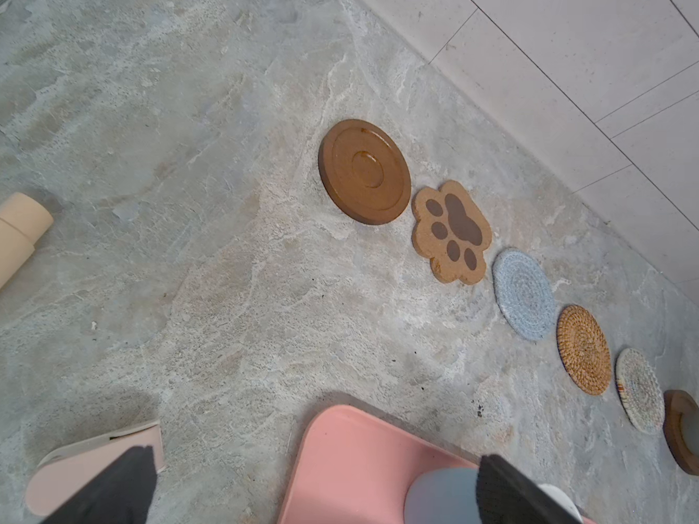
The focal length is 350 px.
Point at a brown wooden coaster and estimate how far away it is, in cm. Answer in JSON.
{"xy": [363, 164], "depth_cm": 36.9}
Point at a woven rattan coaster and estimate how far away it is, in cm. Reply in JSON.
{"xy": [637, 383], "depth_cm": 49.4}
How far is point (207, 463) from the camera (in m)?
0.234
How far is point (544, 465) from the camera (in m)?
0.375
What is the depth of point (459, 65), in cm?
50.6
